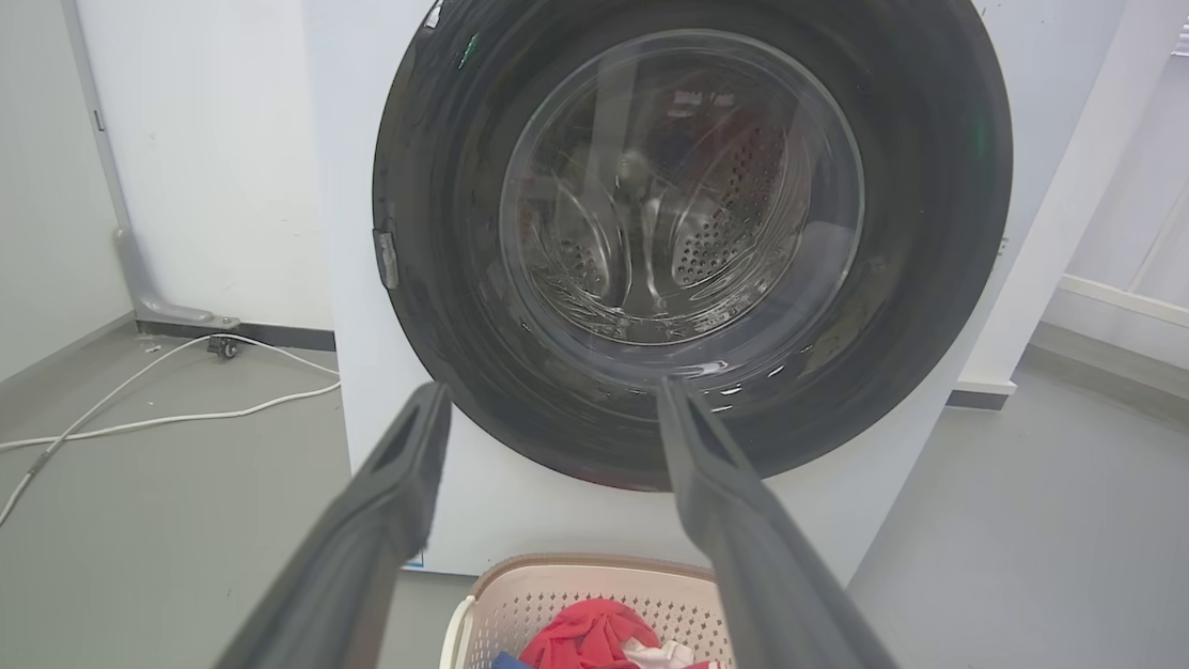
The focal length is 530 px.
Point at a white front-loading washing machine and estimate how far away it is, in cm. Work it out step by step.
Position in the image: (665, 183)
Edges: (332, 285), (985, 285)
Size in pixels = 985 - 332 = 653 px
Actual size ≈ 54.7 cm
Distance from the camera = focal length · actual size / size in pixels = 530 · 54.7 / 653 = 44.4 cm
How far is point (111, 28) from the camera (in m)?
0.877
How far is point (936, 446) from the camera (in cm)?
104.0
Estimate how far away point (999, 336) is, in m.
1.131
